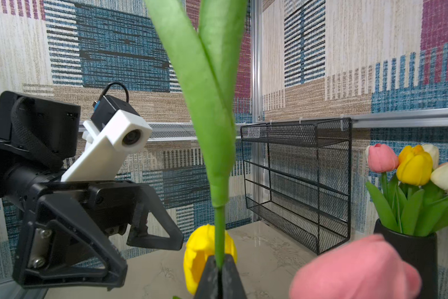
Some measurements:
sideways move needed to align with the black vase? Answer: right: 285 millimetres
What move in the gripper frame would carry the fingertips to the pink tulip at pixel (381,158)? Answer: right: 255 millimetres, down: 48 millimetres and forward: 203 millimetres
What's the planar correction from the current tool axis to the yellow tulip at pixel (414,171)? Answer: right: 270 millimetres and down: 47 millimetres
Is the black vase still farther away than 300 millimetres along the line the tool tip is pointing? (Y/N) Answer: N
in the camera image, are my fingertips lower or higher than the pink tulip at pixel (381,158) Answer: lower
